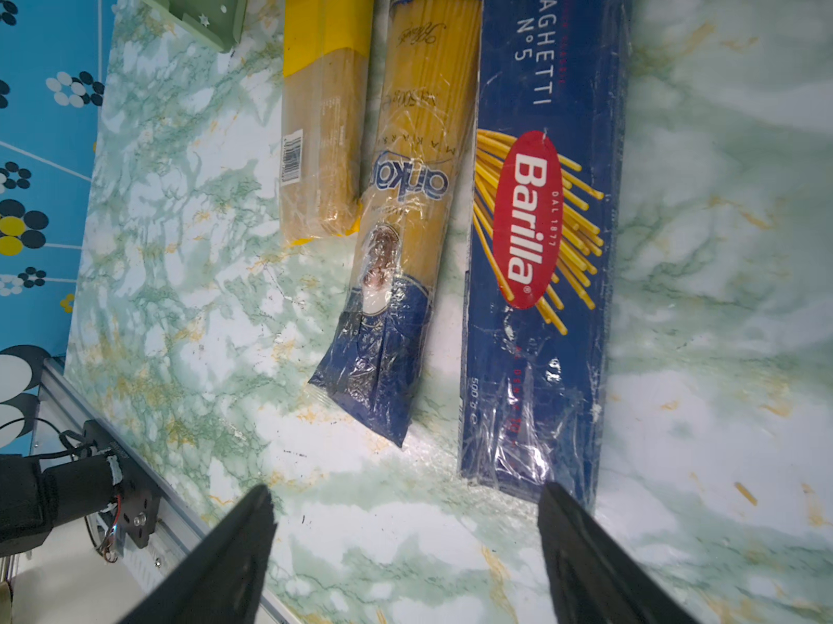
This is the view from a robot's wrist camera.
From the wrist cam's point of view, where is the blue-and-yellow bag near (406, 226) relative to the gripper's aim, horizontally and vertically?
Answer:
Depth aside, aligning with the blue-and-yellow bag near (406, 226) needs a move of 0.4cm to the right and 2.9cm up.
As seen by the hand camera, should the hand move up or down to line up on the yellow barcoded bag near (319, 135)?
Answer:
As shown by the wrist cam, the gripper reaches the yellow barcoded bag near (319, 135) in aim by moving up.
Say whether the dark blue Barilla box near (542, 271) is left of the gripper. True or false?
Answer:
false
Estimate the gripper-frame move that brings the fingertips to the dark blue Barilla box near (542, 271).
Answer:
The fingertips will meet the dark blue Barilla box near (542, 271) after a gripper-frame move of 6.9cm to the right, 2.4cm up and 9.5cm forward.
